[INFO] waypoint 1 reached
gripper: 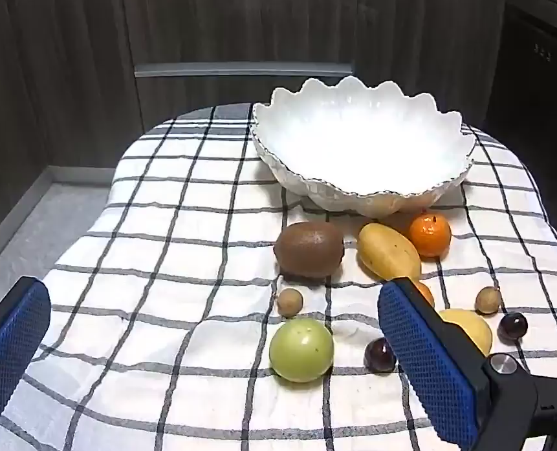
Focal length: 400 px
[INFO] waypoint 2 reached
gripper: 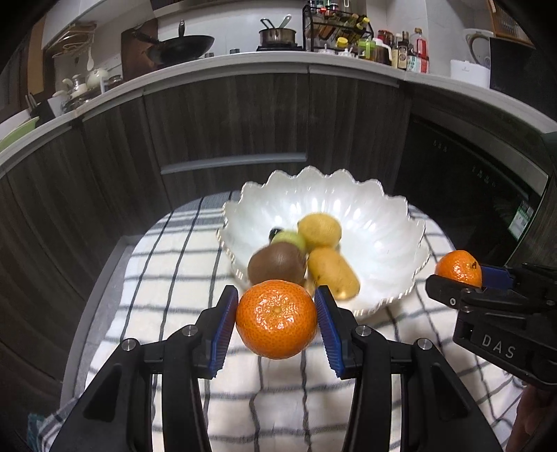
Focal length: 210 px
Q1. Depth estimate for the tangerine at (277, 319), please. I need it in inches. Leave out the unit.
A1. 3.8

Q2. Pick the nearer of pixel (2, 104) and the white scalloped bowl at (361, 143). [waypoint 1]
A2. white scalloped bowl at (361, 143)

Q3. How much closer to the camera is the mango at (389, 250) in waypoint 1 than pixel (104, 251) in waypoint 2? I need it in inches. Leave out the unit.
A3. 17.9

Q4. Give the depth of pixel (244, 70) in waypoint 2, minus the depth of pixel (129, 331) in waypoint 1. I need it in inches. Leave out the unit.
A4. 8.7

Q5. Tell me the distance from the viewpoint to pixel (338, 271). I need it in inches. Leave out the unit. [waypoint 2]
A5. 9.5

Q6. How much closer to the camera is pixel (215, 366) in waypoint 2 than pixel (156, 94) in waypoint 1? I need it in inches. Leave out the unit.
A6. 37.9

